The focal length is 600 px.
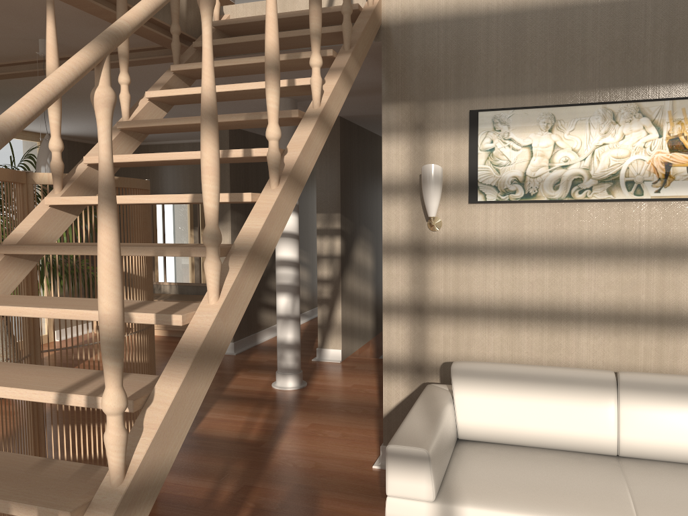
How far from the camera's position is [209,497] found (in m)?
3.08

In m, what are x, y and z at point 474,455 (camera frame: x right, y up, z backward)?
(0.57, -0.86, -2.60)

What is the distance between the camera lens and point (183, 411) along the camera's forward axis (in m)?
1.48

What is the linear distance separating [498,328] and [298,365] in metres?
2.28

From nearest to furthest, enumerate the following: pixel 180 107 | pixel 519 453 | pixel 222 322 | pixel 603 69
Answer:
1. pixel 222 322
2. pixel 519 453
3. pixel 603 69
4. pixel 180 107

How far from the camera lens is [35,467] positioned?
144 cm

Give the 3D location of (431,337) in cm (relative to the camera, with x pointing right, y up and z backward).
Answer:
(48, -44, -331)

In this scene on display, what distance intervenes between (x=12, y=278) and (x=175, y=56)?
4.92ft

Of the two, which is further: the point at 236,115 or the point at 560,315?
the point at 560,315

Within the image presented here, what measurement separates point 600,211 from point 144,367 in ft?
8.11

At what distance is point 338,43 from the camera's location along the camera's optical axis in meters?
3.12

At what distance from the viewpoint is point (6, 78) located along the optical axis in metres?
4.07

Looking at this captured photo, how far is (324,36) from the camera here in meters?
3.00

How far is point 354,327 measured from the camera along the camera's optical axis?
6296 millimetres

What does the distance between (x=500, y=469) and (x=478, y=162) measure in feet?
5.07

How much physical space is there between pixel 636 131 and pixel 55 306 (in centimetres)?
266

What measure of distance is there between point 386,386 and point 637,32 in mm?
2238

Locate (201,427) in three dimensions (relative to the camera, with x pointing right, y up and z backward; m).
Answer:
(-0.98, -1.17, -4.09)

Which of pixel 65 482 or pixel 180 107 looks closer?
pixel 65 482

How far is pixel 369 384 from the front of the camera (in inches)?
201

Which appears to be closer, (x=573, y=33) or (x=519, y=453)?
(x=519, y=453)

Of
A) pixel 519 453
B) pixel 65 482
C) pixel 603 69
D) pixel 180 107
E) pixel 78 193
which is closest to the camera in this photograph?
pixel 65 482

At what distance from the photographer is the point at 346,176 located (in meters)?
5.96
